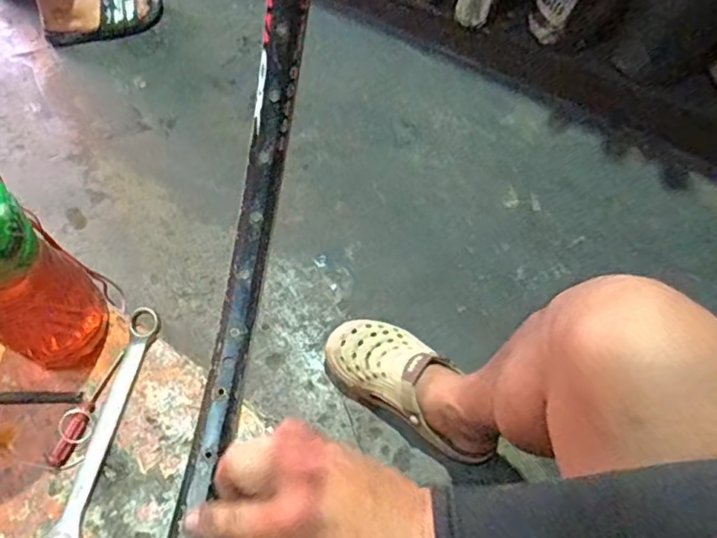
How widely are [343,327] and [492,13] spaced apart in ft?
2.347

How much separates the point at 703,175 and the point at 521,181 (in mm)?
328

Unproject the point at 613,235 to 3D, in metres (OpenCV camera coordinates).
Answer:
(0.456, -0.062, 1.103)

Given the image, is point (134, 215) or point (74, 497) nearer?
point (74, 497)

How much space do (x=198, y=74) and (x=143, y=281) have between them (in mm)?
483

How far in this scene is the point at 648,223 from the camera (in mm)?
1108

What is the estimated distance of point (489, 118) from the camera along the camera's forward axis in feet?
3.920

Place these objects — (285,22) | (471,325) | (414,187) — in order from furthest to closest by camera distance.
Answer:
(414,187), (471,325), (285,22)

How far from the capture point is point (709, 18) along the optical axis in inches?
41.20

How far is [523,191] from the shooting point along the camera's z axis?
3.653 feet

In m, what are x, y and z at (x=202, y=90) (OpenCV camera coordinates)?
(-0.332, -0.377, 1.161)

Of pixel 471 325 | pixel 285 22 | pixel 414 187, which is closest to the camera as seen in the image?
pixel 285 22

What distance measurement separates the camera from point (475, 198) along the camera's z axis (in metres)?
1.105

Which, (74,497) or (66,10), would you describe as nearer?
(74,497)

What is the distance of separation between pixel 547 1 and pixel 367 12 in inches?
15.06

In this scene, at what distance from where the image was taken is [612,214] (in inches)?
43.83

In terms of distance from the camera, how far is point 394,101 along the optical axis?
1.204 meters

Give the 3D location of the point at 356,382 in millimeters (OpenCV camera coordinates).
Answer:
(-7, 175, 889)

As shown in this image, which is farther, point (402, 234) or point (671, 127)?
point (671, 127)

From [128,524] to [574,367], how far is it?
1.142 feet

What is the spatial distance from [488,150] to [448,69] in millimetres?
212

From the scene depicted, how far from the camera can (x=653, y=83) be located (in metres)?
1.124

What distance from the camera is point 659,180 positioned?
114.0 centimetres
